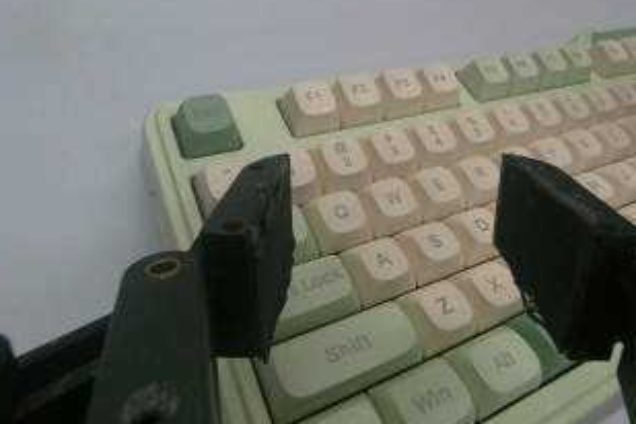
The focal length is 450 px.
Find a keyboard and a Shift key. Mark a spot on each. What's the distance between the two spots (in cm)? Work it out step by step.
Keyboard: pixel (412, 348), depth ≈ 11.3 cm
Shift key: pixel (330, 363), depth ≈ 10.6 cm
Offset across the image ≈ 2.1 cm
Depth offset = 11.3 − 10.6 = 0.7 cm
Total distance = √(offset across the image² + depth offset²) = √(2.1² + 0.7²) = 2.2 cm
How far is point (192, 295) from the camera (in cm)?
6.3
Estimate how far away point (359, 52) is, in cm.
25.5
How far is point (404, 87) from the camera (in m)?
0.174
